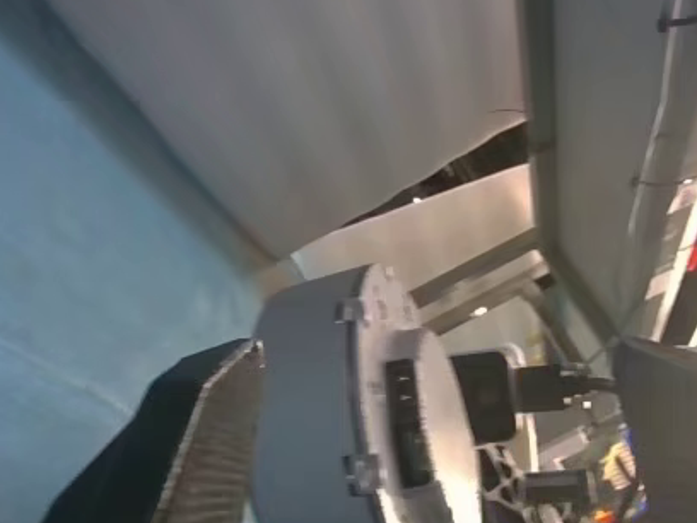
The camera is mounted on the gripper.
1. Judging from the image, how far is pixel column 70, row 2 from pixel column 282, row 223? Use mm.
about 451 millimeters
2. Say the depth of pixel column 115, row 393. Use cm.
about 34.3 centimeters
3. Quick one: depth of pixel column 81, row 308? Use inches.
about 14.4 inches
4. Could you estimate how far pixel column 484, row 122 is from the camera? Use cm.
about 96.7 centimeters
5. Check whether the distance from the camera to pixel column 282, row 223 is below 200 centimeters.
yes
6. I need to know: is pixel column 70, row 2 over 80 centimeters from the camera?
no
